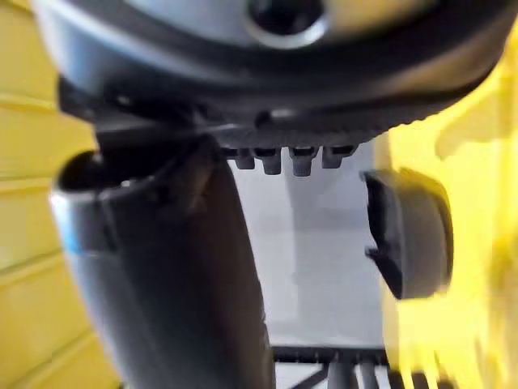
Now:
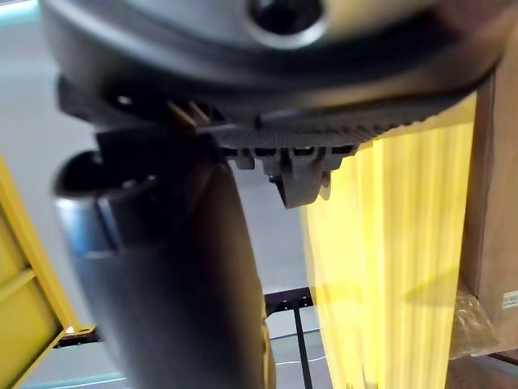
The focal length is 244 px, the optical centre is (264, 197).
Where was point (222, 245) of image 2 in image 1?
on the gripper
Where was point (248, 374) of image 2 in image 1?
on the gripper
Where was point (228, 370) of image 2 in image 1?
on the gripper
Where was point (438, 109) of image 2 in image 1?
on the gripper
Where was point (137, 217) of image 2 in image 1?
on the gripper
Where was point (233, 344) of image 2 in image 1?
on the gripper
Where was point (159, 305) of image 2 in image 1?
on the gripper
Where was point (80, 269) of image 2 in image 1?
on the gripper
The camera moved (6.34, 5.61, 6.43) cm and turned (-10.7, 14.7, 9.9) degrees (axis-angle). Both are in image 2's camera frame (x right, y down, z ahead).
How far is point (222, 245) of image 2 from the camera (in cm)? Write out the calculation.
In image 1: it moves with the camera, so can't triangulate
Depth ≈ 6.0 cm
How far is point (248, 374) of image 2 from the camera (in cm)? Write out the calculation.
In image 1: it moves with the camera, so can't triangulate
Depth ≈ 6.9 cm
